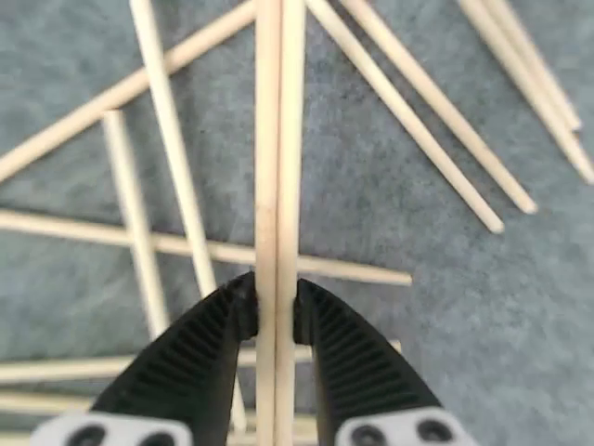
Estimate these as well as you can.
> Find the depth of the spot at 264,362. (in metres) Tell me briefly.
The spot at 264,362 appears at a camera distance of 0.129 m.
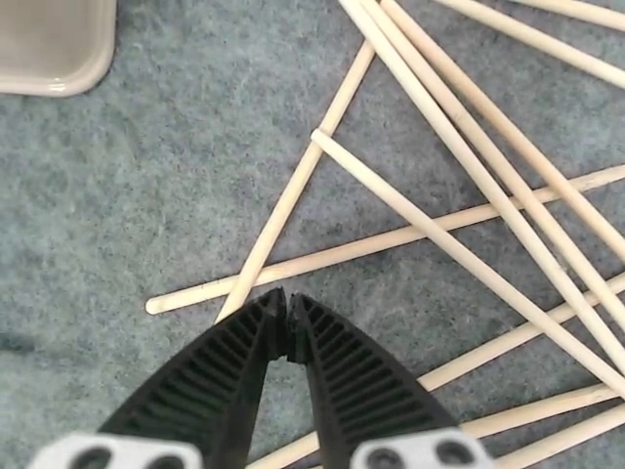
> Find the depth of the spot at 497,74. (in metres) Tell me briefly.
The spot at 497,74 appears at a camera distance of 0.175 m.
